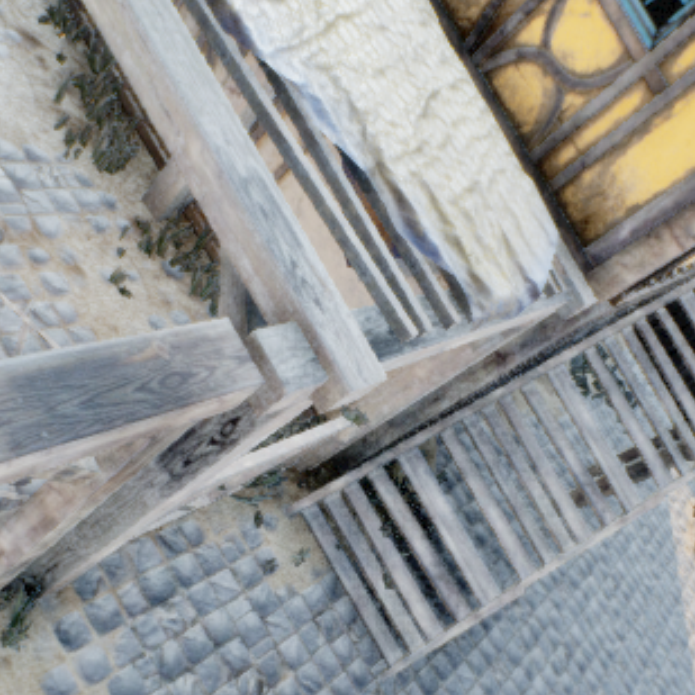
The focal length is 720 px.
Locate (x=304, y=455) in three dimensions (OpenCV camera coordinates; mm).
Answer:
(-390, 1029, 6562)

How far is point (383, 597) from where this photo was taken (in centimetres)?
620

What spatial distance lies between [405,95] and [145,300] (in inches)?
126

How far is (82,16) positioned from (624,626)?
949cm

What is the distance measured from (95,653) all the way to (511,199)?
3948mm

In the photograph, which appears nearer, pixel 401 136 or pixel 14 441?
pixel 14 441

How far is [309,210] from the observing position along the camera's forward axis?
6644mm

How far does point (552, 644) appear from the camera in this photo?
7894 mm

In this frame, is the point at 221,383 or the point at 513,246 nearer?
the point at 221,383

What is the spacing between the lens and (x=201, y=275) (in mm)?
6887

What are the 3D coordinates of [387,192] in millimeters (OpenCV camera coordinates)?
(198, -701, 3635)

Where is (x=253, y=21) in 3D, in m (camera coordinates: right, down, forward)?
(-0.40, -1.36, 3.45)

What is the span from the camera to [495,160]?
4.77 meters

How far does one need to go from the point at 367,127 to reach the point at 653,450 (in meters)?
5.03

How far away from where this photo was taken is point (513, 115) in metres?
5.45

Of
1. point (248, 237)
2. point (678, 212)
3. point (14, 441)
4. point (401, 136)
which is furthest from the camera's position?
point (678, 212)

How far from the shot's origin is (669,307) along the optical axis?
320 inches

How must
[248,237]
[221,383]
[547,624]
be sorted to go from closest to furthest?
[221,383] < [248,237] < [547,624]

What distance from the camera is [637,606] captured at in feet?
31.9

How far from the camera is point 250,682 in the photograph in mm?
5099

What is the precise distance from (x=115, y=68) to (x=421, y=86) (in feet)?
14.4

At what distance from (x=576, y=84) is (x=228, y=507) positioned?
158 inches
